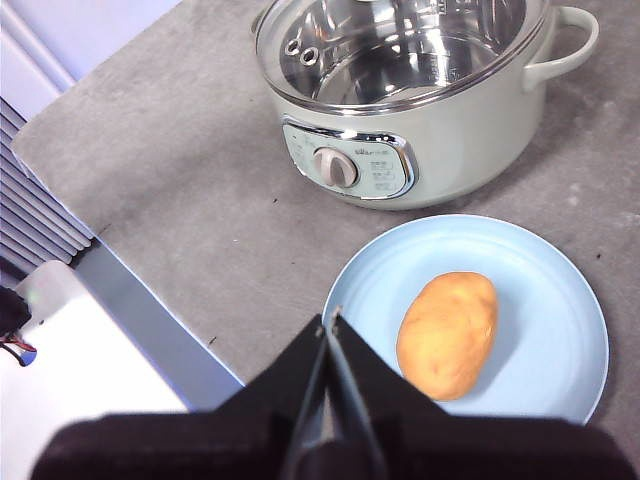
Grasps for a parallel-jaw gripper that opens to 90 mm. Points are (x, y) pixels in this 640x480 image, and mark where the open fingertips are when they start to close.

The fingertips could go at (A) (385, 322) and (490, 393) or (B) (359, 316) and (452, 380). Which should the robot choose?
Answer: A

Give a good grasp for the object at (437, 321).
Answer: [[401, 304], [506, 361]]

